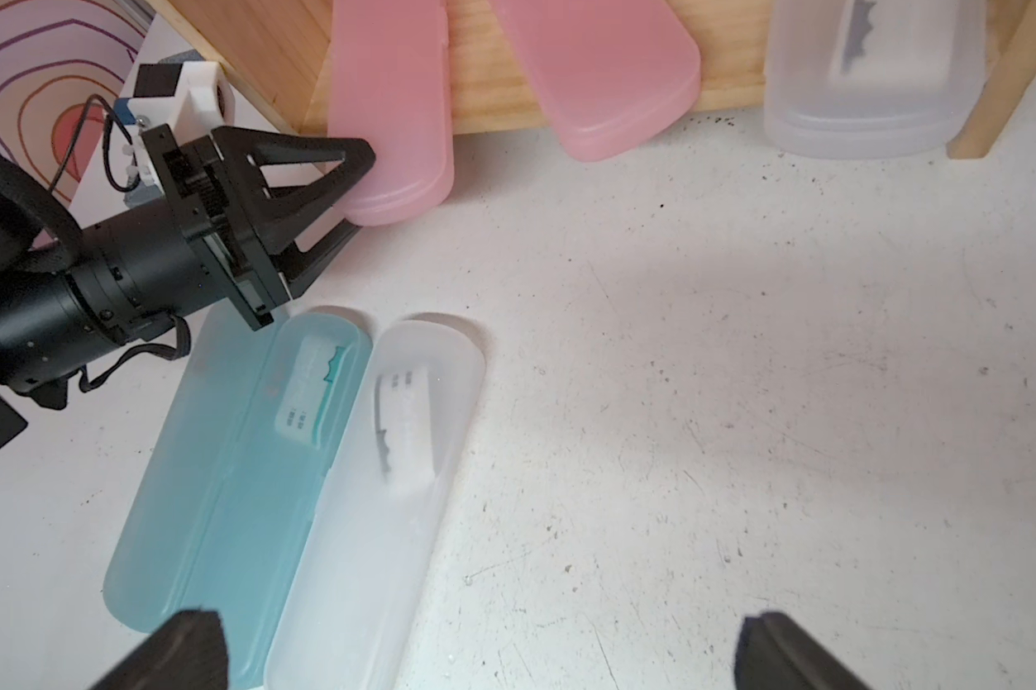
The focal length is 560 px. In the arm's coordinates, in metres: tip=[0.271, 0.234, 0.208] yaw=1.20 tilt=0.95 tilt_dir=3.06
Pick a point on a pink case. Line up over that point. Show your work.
Pink case: at (607, 52)
Going straight down, the gripper lands at: (648, 620)
Offset right in the image: about 0.018 m (measured in the arm's xy plane; from this camera angle, the point appears left of the landing spot)
Offset up in the image: about 0.244 m
Image right, in the arm's axes = (cos(yaw), sin(yaw)) = (cos(1.20), sin(1.20)) = (0.362, 0.932)
Image up, in the arm's axes = (-sin(yaw), cos(yaw)) = (-0.932, 0.362)
Move = offset right * image right + offset up * image up = 0.018 * (0.362, 0.932) + 0.244 * (-0.932, 0.362) = (-0.221, 0.105) m
Goal = tip + move = (0.271, 0.234) + (-0.221, 0.105) = (0.050, 0.339) m
Length of the move = sqrt((-0.221)^2 + 0.105^2) = 0.245 m
Already lined up (within 0.02 m)? 0.245 >= 0.02, so no
